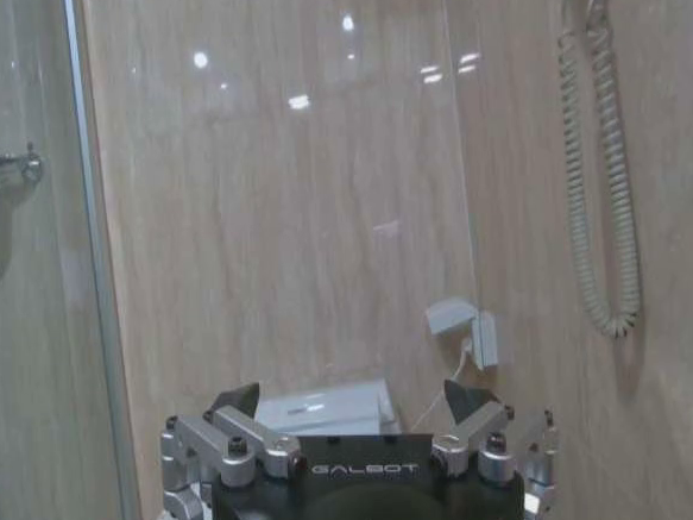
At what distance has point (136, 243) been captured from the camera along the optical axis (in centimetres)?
113.5

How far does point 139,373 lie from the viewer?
3.796ft

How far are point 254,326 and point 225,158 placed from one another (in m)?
0.374

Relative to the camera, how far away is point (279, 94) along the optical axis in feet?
3.607

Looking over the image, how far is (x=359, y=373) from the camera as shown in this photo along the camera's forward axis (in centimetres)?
105.9

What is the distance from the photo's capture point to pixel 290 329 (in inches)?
43.12

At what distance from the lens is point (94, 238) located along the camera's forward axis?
1.108 m

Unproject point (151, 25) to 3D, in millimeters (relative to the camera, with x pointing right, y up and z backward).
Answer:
(-566, 510, -1121)

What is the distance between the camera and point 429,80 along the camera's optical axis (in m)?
1.070

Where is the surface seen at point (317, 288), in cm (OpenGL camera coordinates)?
(-7.9, -5.9, -108.4)

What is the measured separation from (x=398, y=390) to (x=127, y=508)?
0.862 m

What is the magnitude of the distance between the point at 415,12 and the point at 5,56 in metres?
1.216

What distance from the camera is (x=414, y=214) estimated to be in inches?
41.67

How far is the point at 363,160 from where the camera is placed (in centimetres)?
108.0

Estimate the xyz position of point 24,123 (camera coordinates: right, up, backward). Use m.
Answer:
(-0.961, 0.306, -1.136)

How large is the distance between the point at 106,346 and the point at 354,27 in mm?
994

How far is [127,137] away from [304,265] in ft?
1.965

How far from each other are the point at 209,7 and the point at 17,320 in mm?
916
